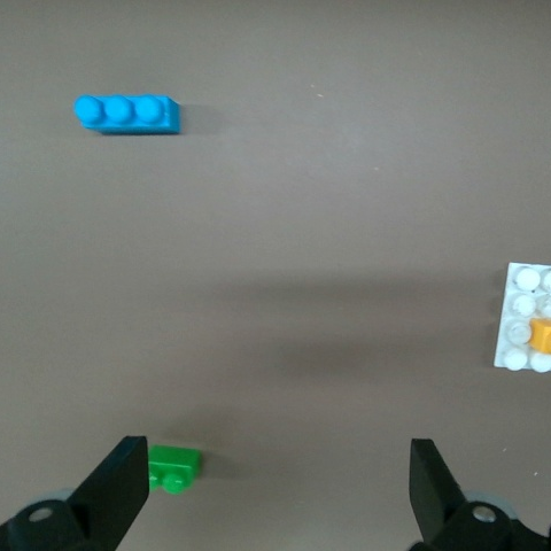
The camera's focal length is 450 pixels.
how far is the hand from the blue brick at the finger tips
42.5 centimetres
